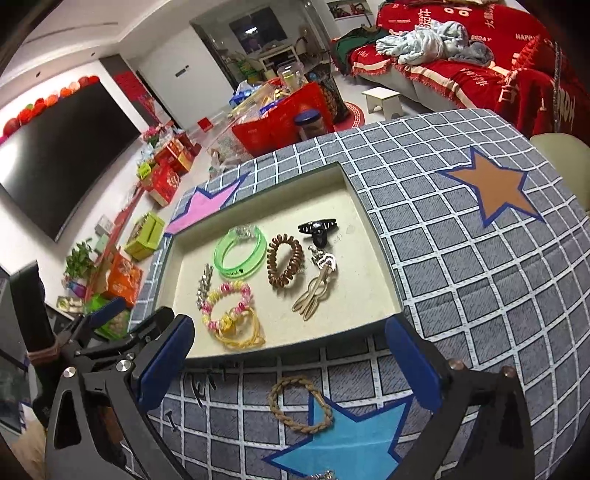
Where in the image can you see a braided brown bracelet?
(300, 404)

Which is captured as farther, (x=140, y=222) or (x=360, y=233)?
(x=140, y=222)

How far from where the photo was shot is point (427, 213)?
0.215 m

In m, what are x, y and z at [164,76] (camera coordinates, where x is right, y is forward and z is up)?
(-2.487, 2.984, 3.500)

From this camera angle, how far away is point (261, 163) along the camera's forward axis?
0.425 metres

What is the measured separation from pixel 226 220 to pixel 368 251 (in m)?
0.209

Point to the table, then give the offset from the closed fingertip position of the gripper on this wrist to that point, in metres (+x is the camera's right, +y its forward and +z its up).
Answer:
(479, 258), offset (0.183, 0.033, 0.031)

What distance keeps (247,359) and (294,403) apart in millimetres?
64

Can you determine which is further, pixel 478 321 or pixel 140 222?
pixel 140 222

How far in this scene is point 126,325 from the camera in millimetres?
1170

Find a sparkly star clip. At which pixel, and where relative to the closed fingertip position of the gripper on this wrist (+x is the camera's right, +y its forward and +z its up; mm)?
[204, 286], offset (-111, 151, -8)

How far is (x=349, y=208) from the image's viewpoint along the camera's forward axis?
0.863 ft

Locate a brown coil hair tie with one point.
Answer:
(285,266)

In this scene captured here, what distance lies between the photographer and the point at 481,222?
17.8 centimetres

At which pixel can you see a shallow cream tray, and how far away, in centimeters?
(372,295), 19.3 centimeters

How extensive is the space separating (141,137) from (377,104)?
285.4 cm

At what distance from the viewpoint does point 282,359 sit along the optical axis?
0.195 metres

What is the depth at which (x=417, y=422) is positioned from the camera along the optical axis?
116mm

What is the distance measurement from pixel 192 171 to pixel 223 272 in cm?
238.7

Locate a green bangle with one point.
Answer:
(241, 254)

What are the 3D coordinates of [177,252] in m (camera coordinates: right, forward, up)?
(-0.186, 0.348, 0.000)

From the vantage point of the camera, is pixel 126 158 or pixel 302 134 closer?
pixel 302 134

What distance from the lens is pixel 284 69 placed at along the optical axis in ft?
3.023
